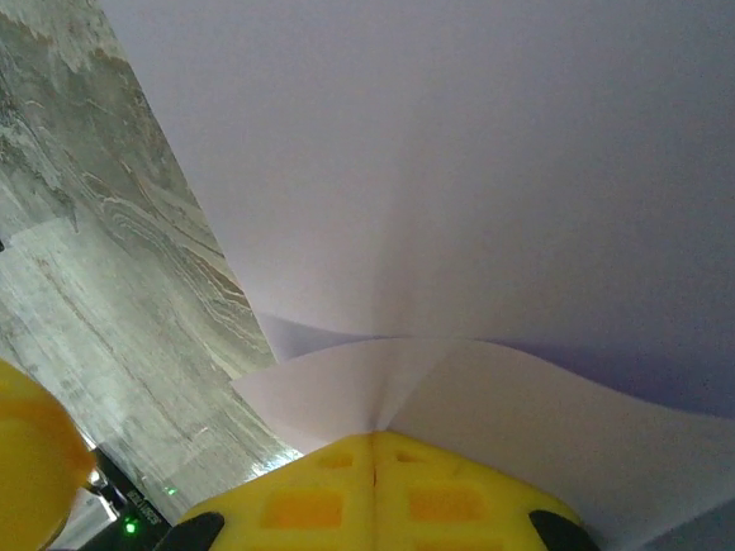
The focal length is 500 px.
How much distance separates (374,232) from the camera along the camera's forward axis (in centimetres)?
6.8

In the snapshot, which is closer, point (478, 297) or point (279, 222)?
point (478, 297)

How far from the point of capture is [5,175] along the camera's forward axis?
0.20 metres

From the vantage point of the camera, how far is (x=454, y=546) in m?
0.06

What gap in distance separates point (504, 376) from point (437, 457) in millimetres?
22

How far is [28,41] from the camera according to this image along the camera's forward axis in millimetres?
118

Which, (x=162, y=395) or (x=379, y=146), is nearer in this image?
(x=379, y=146)

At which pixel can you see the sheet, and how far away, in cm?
(497, 156), 5.1 cm

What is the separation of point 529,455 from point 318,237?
0.145 ft

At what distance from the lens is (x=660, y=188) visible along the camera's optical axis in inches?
1.64

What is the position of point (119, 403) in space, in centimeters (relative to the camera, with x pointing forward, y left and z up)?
(26.0, 13.0, -6.7)

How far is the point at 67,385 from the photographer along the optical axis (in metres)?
0.37

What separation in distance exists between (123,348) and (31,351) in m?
0.31

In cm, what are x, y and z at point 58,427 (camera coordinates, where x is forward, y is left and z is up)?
(7.1, 4.5, -2.2)

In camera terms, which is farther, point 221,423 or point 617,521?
point 221,423

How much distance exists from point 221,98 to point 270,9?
0.02m

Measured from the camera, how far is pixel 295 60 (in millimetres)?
63

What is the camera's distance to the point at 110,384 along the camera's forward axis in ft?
0.83
